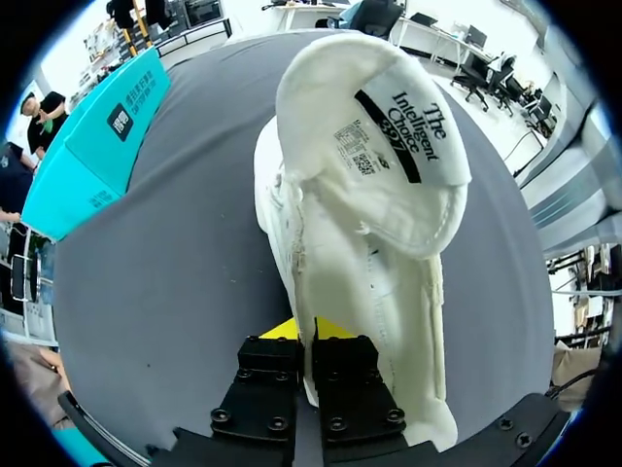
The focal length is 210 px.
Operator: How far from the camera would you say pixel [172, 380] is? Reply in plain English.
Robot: Relative to the camera, pixel [172, 380] sits at a depth of 13.7 centimeters.
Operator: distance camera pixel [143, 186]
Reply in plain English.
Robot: The scene depth at pixel [143, 186] is 21.1 centimeters.
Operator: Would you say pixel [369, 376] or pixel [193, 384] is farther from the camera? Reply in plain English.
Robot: Of pixel [369, 376] and pixel [193, 384], the camera is farther from pixel [193, 384].
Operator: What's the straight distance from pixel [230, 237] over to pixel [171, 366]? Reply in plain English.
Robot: Pixel [171, 366] lies at a distance from pixel [230, 237] of about 15.2 centimeters.
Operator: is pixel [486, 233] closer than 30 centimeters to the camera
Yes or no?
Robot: yes
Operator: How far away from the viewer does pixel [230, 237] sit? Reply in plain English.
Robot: The distance between the lens and pixel [230, 237] is 18.8 centimeters.
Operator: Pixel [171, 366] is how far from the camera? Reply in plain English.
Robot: The z-distance from the camera to pixel [171, 366] is 14.2 centimeters.
